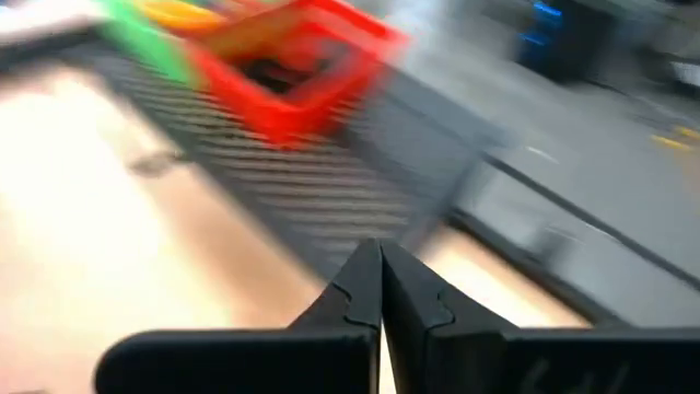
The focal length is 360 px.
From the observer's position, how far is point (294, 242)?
0.40m

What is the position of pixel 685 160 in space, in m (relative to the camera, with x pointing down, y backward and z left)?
(-0.221, -2.229, -2.134)

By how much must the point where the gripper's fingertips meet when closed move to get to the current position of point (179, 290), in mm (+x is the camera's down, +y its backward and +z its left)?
(75, -237, 175)

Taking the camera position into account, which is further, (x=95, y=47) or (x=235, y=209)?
(x=95, y=47)

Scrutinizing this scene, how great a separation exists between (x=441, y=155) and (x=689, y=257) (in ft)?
6.37

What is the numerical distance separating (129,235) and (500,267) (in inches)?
16.57

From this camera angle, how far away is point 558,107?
2.35 metres

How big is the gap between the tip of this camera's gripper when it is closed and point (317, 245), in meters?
0.30

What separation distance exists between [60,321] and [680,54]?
369.3 cm

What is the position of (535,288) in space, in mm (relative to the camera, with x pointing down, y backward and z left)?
(111, -421, -223)

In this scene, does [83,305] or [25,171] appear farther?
[25,171]

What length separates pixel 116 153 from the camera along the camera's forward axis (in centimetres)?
43.1

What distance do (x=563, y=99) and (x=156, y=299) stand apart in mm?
2789

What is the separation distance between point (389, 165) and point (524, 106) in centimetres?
216.5

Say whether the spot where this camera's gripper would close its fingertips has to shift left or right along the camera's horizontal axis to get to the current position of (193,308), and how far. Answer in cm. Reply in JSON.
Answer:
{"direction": "left", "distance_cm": 15.9}

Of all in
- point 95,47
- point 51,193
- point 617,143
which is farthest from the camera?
point 617,143

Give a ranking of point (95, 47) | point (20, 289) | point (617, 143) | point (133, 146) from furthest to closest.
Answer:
point (617, 143)
point (95, 47)
point (133, 146)
point (20, 289)

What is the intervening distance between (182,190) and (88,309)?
0.494 ft

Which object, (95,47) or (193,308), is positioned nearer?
(193,308)

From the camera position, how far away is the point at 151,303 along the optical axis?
33.3 centimetres

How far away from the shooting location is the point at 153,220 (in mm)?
386

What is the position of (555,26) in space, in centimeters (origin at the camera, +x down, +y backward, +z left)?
(-116.1, -242.5, -142.6)

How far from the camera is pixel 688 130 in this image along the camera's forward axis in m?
2.46

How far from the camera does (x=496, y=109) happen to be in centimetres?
220.5

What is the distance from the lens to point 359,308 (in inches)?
2.53

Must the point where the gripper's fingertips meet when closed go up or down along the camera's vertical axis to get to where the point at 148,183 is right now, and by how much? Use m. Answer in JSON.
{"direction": "up", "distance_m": 0.033}

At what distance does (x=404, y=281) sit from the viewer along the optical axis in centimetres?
7.7
